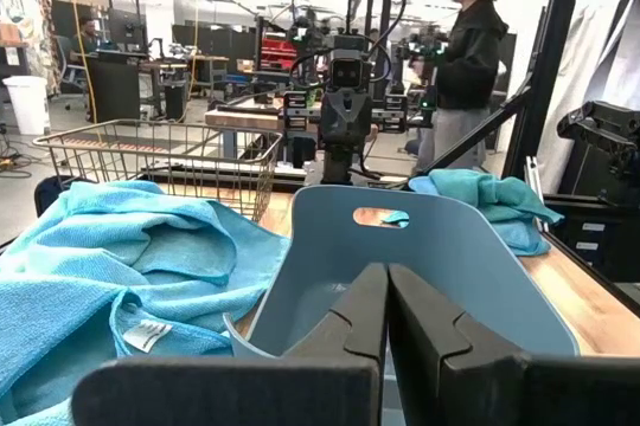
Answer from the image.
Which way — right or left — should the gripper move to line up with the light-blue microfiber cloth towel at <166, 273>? Left.
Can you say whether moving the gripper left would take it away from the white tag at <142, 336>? No.
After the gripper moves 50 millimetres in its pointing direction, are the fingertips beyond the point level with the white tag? No.
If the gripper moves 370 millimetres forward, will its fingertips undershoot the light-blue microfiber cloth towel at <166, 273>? No.
